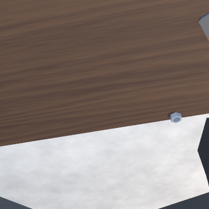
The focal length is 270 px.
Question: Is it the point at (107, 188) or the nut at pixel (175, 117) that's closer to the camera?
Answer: Comparing how far the point at (107, 188) and the nut at pixel (175, 117) are from the camera, the nearer is the nut at pixel (175, 117).

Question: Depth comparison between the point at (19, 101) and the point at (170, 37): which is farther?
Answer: For the point at (19, 101) versus the point at (170, 37), the deeper object is the point at (19, 101).

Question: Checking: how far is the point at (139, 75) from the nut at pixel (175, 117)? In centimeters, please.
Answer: Measured in 3D, the distance from the point at (139, 75) to the nut at pixel (175, 117) is 6.4 centimeters.

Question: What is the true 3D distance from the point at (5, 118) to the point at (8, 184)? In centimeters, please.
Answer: A string stretched from the point at (5, 118) to the point at (8, 184) would measure 12.9 centimeters.

